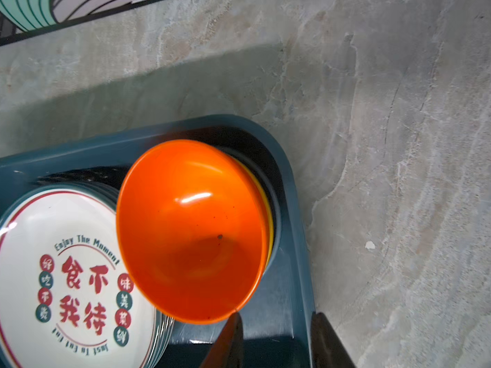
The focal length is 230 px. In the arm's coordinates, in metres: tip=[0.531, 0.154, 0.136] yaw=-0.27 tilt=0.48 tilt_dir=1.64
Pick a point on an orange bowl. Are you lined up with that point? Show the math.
Orange bowl: pixel (191, 209)
Where the gripper would land: (296, 245)
Offset right in the picture ≈ -0.077 m
Offset up in the picture ≈ 0.037 m
Picture right, in the arm's axes = (cos(yaw), sin(yaw)) = (cos(-0.27), sin(-0.27)) = (0.964, -0.267)
Picture up, in the arm's axes = (-sin(yaw), cos(yaw)) = (0.267, 0.964)
Move = offset right × picture right + offset up × picture up = -0.077 × (0.964, -0.267) + 0.037 × (0.267, 0.964) = (-0.064, 0.056) m
Goal = tip + move = (0.531, 0.154) + (-0.064, 0.056) = (0.467, 0.210) m
Length of the move = √((-0.064)² + 0.056²) = 0.085 m
Lined up (within 0.02 m)? 0.085 ≥ 0.02, so no
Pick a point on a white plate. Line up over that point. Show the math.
White plate: pixel (60, 285)
Where the gripper would land: (296, 245)
Offset right in the picture ≈ -0.241 m
Offset up in the picture ≈ -0.040 m
Picture right, in the arm's axes = (cos(yaw), sin(yaw)) = (cos(-0.27), sin(-0.27)) = (0.964, -0.267)
Picture up, in the arm's axes = (-sin(yaw), cos(yaw)) = (0.267, 0.964)
Move = offset right × picture right + offset up × picture up = -0.241 × (0.964, -0.267) + (-0.040) × (0.267, 0.964) = (-0.243, 0.026) m
Goal = tip + move = (0.531, 0.154) + (-0.243, 0.026) = (0.288, 0.180) m
Length of the move = √((-0.243)² + 0.026²) = 0.244 m
Lined up already (within 0.02 m)? 0.244 ≥ 0.02, so no
